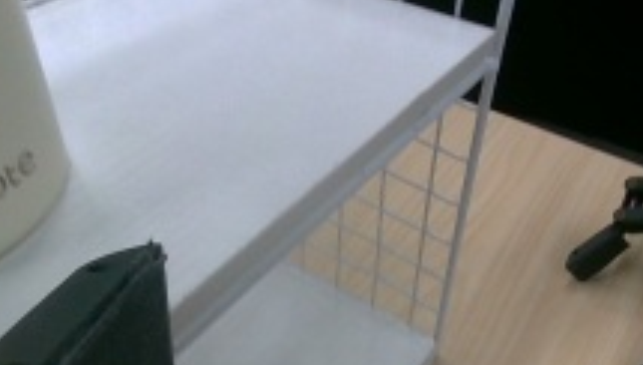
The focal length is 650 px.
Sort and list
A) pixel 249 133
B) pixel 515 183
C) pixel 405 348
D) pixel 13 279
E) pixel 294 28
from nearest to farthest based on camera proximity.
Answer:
pixel 13 279
pixel 249 133
pixel 294 28
pixel 405 348
pixel 515 183

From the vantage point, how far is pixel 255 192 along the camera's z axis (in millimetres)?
164

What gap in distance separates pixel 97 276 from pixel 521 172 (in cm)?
45.8

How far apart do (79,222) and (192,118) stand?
4.9 cm

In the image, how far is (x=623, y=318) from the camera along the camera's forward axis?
392mm

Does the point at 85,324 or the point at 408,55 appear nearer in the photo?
the point at 85,324

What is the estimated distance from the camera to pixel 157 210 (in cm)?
15.8

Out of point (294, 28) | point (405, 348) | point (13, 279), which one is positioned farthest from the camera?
point (405, 348)

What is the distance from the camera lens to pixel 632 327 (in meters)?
0.386

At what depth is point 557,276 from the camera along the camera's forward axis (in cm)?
41.8

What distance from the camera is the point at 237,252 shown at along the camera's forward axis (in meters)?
0.147

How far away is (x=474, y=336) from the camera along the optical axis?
0.380 m

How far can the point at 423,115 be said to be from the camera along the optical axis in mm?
208

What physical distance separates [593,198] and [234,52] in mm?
355

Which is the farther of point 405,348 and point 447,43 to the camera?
point 405,348

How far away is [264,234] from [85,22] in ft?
0.416

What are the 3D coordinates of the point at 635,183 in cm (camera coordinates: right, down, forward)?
(19.8, 0.1, 40.2)

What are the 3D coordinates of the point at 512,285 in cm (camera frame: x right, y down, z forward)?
(12.4, 6.7, 41.1)

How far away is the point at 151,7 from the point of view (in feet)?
0.805

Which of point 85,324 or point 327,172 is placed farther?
point 327,172

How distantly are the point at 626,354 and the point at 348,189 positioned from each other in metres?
0.275

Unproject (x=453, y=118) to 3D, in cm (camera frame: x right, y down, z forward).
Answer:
(11.3, -5.4, 56.0)

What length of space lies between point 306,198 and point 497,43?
0.118 meters
